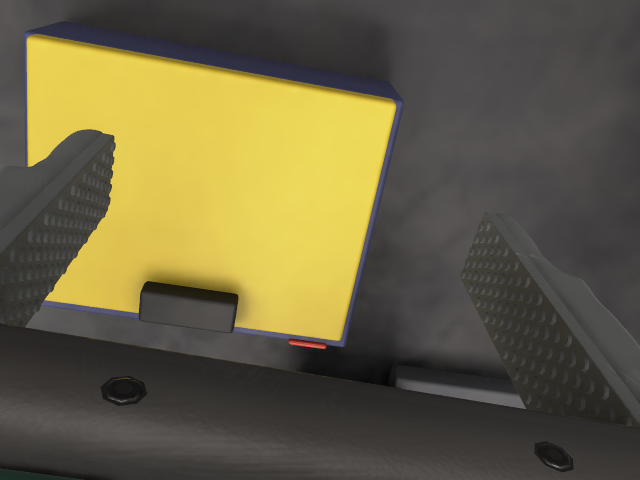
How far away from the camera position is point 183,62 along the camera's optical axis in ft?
0.817

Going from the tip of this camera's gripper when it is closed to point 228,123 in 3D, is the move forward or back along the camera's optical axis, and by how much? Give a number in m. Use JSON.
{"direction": "forward", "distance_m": 0.071}

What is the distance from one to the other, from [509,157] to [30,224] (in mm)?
262

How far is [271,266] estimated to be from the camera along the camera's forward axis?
0.934 ft

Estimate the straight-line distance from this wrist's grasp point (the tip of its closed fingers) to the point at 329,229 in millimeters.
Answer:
93

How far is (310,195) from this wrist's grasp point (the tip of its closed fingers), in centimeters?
8.6

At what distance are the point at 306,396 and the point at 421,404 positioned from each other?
1.5 cm

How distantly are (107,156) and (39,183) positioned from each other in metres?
0.037

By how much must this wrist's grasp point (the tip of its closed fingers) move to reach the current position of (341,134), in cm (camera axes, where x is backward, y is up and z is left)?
(-7.4, 3.6, -1.6)

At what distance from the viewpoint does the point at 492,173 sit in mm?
327

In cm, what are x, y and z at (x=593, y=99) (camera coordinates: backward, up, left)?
(-31.3, 7.2, -13.9)

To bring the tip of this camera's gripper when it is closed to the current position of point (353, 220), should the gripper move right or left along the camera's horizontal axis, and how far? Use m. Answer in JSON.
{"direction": "right", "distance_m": 0.022}

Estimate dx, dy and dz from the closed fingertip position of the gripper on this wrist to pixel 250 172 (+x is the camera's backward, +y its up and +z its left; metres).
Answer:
(-0.080, 0.020, 0.024)

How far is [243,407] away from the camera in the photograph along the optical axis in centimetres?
6.8

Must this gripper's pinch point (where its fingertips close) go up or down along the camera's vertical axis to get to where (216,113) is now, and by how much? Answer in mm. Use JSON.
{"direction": "up", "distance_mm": 44}

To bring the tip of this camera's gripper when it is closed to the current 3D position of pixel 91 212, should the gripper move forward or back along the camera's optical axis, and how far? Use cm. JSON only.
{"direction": "back", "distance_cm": 2.4}

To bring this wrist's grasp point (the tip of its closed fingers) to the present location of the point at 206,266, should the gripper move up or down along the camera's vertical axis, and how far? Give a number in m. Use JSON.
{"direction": "down", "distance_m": 0.021}

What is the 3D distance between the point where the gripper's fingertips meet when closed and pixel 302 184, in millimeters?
84

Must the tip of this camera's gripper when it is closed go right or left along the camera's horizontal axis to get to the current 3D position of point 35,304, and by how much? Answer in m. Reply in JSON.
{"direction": "left", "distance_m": 0.053}

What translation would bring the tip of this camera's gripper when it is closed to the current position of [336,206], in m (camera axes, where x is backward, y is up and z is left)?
(-0.088, 0.006, -0.014)
